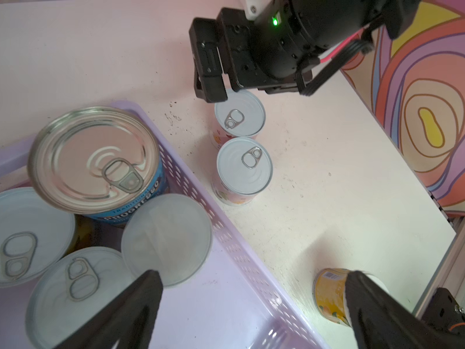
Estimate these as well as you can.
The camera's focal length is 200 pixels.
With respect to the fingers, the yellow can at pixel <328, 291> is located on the right.
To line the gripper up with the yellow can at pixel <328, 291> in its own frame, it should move 3.9 inches right and 6.1 inches down.
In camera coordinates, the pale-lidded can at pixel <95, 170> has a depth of 6.0 inches.
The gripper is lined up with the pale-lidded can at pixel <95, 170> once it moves 4.8 inches left and 0.8 inches up.
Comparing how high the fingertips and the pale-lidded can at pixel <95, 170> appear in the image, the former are lower.
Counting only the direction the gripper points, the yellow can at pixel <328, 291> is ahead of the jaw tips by 3.8 inches.
